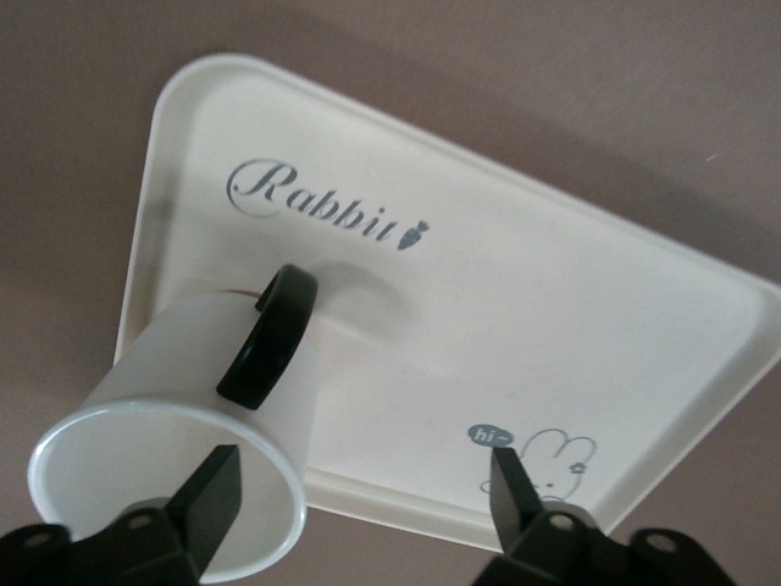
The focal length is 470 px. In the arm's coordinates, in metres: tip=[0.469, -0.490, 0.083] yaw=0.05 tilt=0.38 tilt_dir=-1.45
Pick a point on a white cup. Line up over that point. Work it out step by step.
White cup: pixel (82, 452)
Going straight down, the gripper lands at: (368, 347)
Error right in the image ≈ -0.102 m
Error up in the image ≈ 0.007 m, after correcting for the viewing angle (in raw pixels, the point is below the landing spot)
Image right, in the arm's axes = (cos(yaw), sin(yaw)) = (cos(0.05), sin(0.05)) = (0.999, 0.050)
Image up, in the arm's axes = (-sin(yaw), cos(yaw)) = (-0.050, 0.999)
Move = error right · image right + error up · image up = -0.102 · (0.999, 0.050) + 0.007 · (-0.050, 0.999) = (-0.102, 0.002) m
Goal = tip + move = (0.469, -0.490) + (-0.102, 0.002) = (0.367, -0.488) m
Length of the move = √((-0.102)² + 0.002²) = 0.102 m
Already lined up (within 0.02 m)? 0.102 ≥ 0.02, so no
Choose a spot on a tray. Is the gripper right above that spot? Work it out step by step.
Tray: pixel (494, 311)
Going straight down, the gripper lands at: (368, 347)
Error right in the image ≈ 0.062 m
Error up in the image ≈ 0.019 m
Image right, in the arm's axes = (cos(yaw), sin(yaw)) = (cos(0.05), sin(0.05)) = (0.999, 0.050)
Image up, in the arm's axes = (-sin(yaw), cos(yaw)) = (-0.050, 0.999)
Move = error right · image right + error up · image up = 0.062 · (0.999, 0.050) + 0.019 · (-0.050, 0.999) = (0.061, 0.022) m
Goal = tip + move = (0.469, -0.490) + (0.061, 0.022) = (0.530, -0.468) m
Length of the move = √(0.061² + 0.022²) = 0.065 m
Lined up (within 0.02 m)? 0.065 ≥ 0.02, so no
